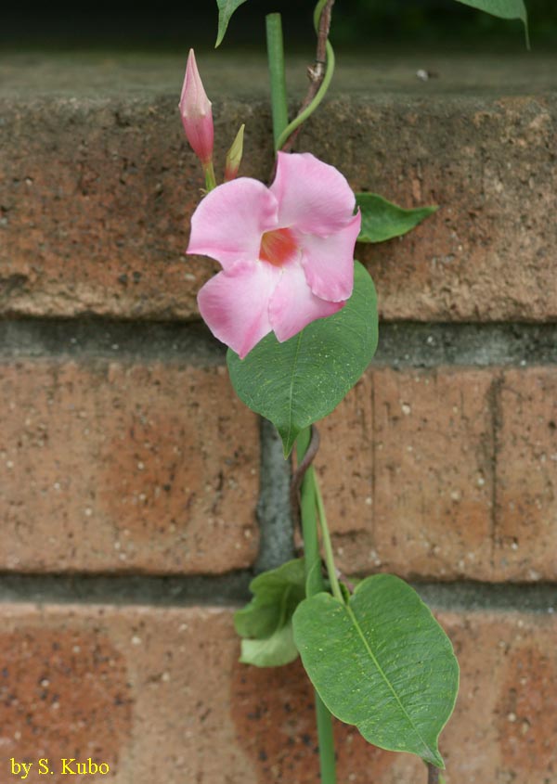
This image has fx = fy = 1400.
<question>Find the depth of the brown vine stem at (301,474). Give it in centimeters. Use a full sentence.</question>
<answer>The camera sees the brown vine stem at (301,474) at a depth of 52.8 cm.</answer>
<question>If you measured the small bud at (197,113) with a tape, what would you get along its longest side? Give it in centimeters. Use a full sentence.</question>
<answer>Measured end to end, the small bud at (197,113) is approximately 3.9 cm.</answer>
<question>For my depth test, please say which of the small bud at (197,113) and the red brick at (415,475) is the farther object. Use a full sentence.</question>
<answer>Of the small bud at (197,113) and the red brick at (415,475), the more distant from the viewpoint is the red brick.</answer>
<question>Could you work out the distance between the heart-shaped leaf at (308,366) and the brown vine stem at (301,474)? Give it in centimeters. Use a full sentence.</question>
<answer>A straight line from the heart-shaped leaf at (308,366) to the brown vine stem at (301,474) would be 6.8 cm long.</answer>
